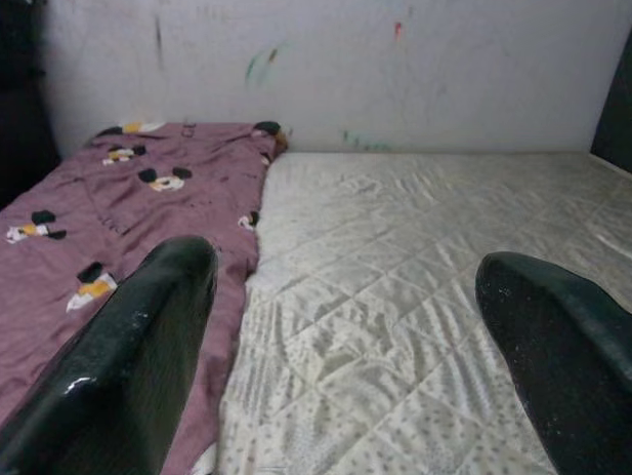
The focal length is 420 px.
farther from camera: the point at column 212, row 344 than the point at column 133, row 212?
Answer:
No
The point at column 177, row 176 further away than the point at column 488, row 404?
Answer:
Yes
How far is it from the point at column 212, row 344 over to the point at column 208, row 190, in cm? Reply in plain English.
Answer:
Between the point at column 212, row 344 and the point at column 208, row 190, the distance is 53.5 centimeters.
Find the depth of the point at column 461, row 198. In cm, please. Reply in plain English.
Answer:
The z-distance from the camera to the point at column 461, row 198 is 105.8 centimeters.
